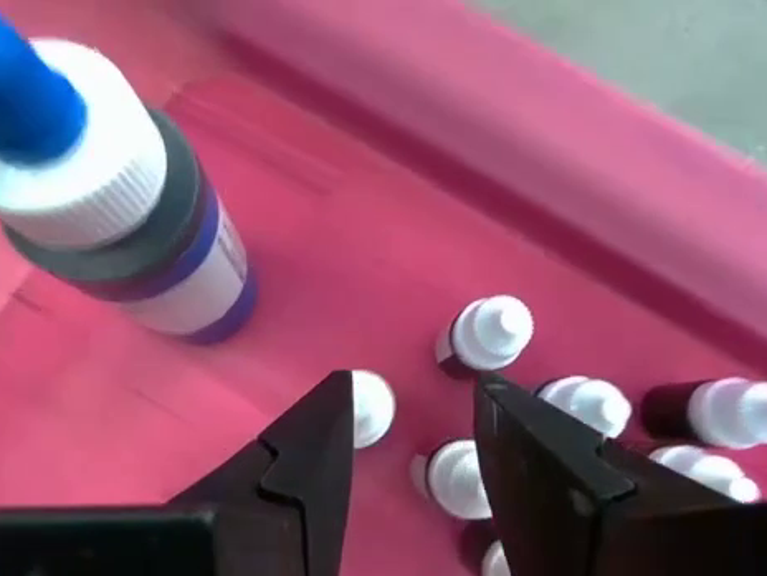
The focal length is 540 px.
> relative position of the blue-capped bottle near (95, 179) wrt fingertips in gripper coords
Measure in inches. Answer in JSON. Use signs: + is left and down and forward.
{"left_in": 2, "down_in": -2, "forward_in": -1}
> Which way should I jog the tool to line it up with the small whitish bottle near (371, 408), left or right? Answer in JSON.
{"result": "left"}
